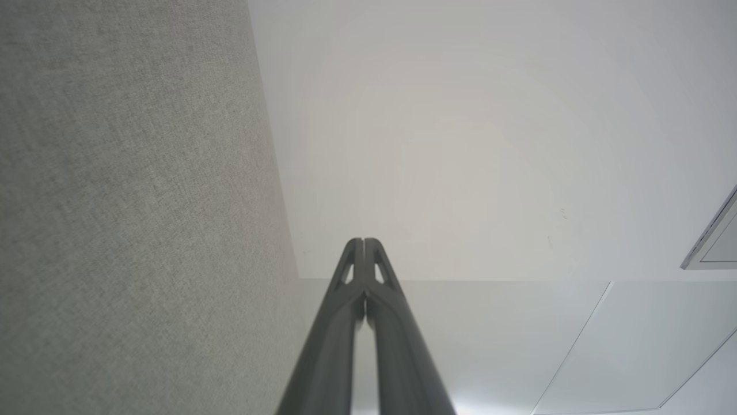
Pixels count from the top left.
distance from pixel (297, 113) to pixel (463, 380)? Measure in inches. It comes to 41.0 in.
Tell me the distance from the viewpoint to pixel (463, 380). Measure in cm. About 98.5 cm from the camera.
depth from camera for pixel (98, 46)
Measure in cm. Looks like 13.0 cm.
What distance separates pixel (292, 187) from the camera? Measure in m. The depth is 0.669 m.
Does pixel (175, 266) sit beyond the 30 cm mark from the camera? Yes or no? No.
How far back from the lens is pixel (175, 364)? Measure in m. Maybe 0.182 m.
